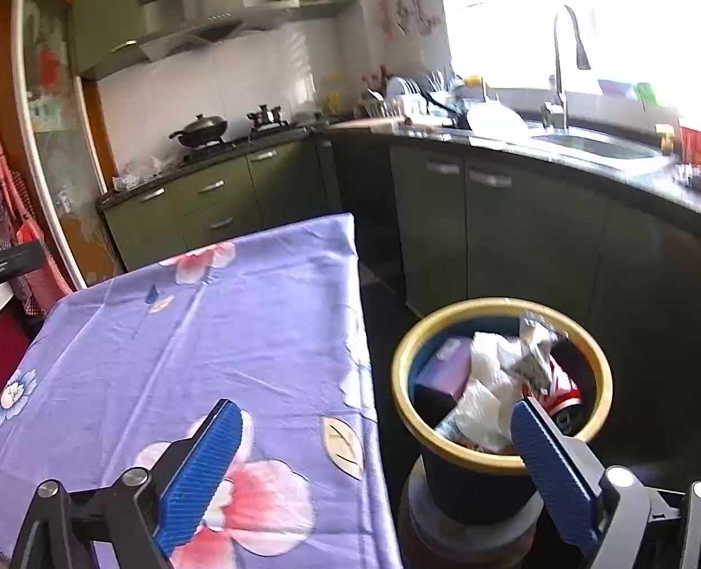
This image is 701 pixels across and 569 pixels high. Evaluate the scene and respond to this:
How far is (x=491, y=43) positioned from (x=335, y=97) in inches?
46.61

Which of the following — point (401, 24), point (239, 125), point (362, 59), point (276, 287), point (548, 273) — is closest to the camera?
point (276, 287)

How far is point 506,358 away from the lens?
34.4 cm

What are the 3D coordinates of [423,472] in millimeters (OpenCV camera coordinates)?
(109, 284, 466)

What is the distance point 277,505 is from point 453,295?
95.4 centimetres

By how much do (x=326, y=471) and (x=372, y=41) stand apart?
2.241m

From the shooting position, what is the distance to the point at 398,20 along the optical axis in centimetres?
153.5

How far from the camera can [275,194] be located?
1.904 meters

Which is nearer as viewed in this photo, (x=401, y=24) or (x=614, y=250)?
(x=614, y=250)

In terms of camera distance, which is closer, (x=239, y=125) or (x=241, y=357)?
(x=241, y=357)

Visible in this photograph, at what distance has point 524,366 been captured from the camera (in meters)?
0.298

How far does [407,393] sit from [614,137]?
999mm

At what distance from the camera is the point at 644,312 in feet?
1.419

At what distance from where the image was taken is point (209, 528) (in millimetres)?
179

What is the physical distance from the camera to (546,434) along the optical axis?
0.082 m

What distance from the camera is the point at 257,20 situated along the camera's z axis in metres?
1.621

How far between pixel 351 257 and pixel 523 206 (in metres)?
0.424

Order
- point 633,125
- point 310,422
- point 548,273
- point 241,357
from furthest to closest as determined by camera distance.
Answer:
point 633,125 → point 548,273 → point 241,357 → point 310,422

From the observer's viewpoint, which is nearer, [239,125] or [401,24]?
[401,24]

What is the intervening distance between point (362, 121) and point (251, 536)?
160.3cm

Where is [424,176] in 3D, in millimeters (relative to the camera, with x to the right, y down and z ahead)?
(214, -320, 981)

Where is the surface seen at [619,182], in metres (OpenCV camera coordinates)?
(0.415, -0.170, 0.412)

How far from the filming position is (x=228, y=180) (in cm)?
177.5
